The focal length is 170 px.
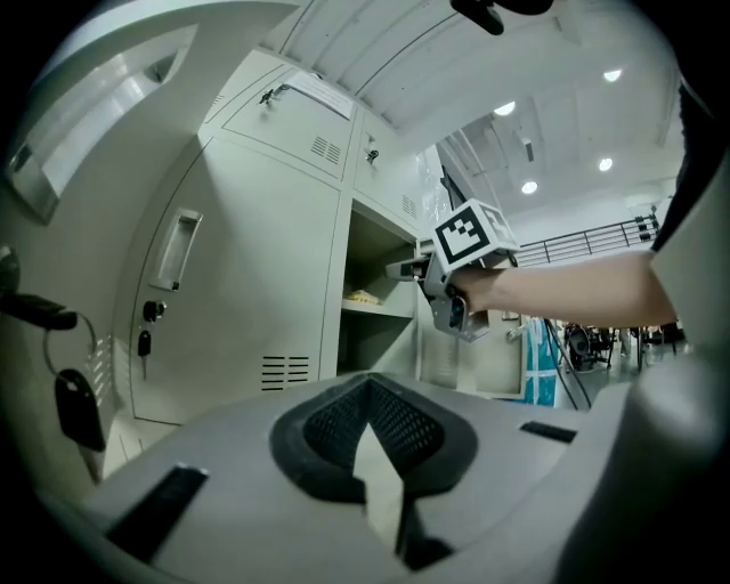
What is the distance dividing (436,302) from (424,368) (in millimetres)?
266

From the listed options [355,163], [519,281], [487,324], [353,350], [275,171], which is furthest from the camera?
[353,350]

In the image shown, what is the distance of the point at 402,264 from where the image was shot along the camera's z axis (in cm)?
26.5

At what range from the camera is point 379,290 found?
2.160ft

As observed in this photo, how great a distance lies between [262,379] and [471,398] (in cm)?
23.4

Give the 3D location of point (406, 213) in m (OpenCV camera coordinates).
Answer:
(0.121, -0.224, 0.474)

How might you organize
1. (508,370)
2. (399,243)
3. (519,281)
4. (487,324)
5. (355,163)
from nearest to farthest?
(519,281) → (487,324) → (508,370) → (355,163) → (399,243)

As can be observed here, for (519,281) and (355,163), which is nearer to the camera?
(519,281)

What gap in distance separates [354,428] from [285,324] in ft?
0.59

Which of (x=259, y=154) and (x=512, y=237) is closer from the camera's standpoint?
(x=512, y=237)

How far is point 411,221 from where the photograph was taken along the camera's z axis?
48.5 centimetres

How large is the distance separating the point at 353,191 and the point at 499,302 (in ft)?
1.14

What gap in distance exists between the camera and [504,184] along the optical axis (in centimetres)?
399.6

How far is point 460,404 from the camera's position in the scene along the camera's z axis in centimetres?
6.6

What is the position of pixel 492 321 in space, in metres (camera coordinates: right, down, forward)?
(0.290, 0.072, 0.339)

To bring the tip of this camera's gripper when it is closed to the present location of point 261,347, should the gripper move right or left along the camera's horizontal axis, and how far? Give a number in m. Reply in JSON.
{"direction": "left", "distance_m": 0.144}

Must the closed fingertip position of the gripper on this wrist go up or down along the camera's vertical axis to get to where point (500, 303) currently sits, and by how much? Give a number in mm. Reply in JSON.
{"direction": "up", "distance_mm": 37}

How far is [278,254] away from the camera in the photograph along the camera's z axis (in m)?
0.23

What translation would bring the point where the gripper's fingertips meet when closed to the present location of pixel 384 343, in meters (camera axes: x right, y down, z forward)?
(0.059, 0.133, 0.463)

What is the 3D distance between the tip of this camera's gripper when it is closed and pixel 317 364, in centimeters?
17.1

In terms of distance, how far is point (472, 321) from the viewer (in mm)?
206

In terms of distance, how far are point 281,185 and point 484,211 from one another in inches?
11.74

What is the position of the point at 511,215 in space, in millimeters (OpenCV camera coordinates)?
(5584, -2870, 5089)

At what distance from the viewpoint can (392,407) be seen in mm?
81

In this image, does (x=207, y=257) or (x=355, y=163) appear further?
(x=355, y=163)

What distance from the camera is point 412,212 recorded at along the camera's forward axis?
1.634 ft

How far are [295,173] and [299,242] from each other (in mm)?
137
